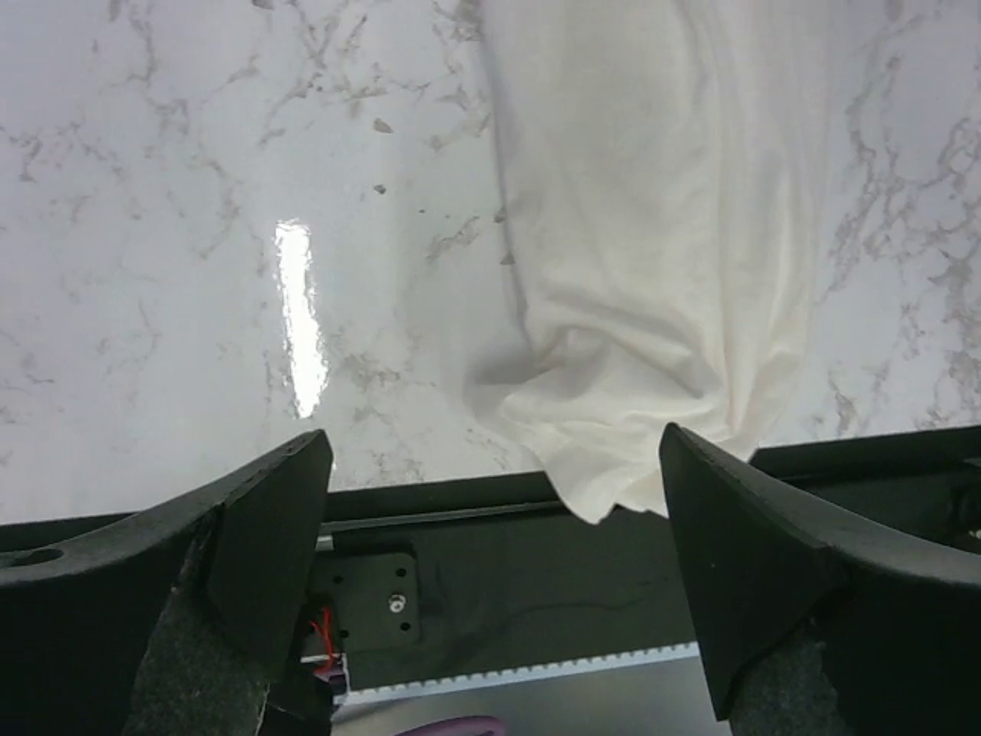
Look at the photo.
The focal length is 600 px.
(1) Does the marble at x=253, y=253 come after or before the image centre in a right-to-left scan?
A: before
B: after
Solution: B: after
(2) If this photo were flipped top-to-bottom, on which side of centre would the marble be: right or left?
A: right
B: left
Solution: B: left
